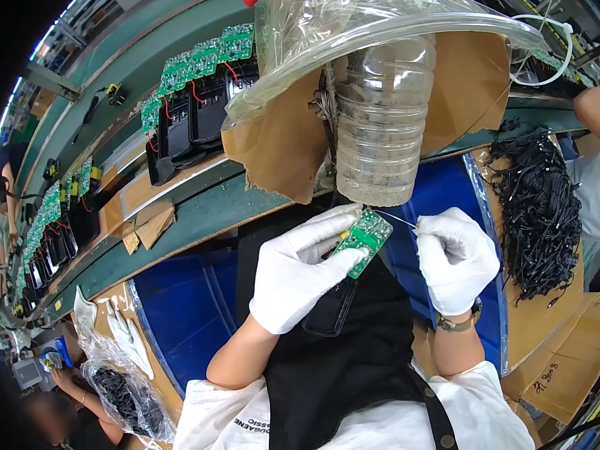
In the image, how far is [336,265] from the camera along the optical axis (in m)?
0.194

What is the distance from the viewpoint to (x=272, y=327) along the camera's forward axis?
0.200 meters

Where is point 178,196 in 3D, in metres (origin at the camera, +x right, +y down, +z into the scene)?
(-0.182, -0.044, 0.305)

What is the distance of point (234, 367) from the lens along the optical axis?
0.259 metres

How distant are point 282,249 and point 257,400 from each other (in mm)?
214

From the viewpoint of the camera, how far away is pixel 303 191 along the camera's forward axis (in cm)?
27.9

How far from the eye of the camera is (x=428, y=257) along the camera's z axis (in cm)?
16.5

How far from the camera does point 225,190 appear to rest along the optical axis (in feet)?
1.006

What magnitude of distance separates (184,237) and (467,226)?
1.123 feet

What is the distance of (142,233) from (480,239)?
0.436 meters

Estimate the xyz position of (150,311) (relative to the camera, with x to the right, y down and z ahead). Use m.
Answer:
(-0.307, 0.162, 0.365)

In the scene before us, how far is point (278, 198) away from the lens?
0.300m

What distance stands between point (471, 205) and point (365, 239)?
0.875ft

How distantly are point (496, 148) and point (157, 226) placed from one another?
58.0cm

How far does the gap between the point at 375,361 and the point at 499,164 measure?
41.8 cm

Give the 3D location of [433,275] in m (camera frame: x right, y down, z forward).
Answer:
(0.110, 0.041, 0.165)

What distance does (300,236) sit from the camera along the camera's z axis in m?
0.205

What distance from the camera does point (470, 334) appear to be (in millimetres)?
216
